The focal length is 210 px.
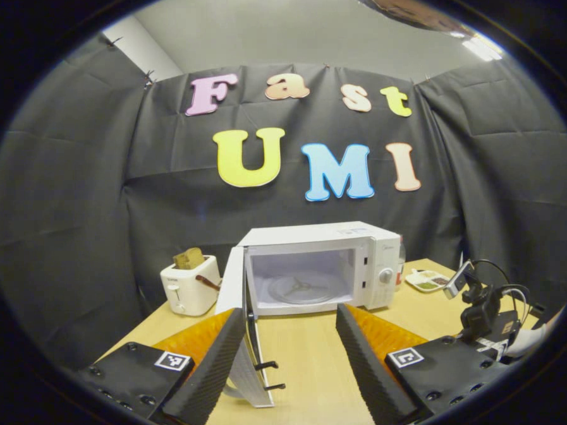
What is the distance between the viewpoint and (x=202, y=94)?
904 mm

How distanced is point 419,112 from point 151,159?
1654mm

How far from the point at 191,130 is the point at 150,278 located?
87.9 centimetres

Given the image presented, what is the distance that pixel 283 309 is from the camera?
1.735 ft

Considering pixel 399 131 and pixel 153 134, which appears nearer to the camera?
pixel 153 134

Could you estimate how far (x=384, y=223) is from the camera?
37.92 inches

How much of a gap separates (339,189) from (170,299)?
0.898 meters

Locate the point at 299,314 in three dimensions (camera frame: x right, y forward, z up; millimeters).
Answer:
(49, 538, -351)

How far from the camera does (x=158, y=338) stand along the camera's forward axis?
0.365 meters

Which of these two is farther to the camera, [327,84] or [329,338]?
[327,84]

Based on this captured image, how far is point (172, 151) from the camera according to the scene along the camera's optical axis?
85.3 centimetres

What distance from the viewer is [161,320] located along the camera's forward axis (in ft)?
1.521

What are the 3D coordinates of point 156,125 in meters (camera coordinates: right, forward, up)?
(-0.684, 0.839, 0.537)

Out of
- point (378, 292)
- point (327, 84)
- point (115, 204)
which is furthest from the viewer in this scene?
point (327, 84)

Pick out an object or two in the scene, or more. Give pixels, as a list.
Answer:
- microwave (318, 266)

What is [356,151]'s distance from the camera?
974 millimetres

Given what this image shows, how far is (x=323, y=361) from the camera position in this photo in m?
0.320

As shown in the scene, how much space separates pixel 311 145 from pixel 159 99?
960 millimetres
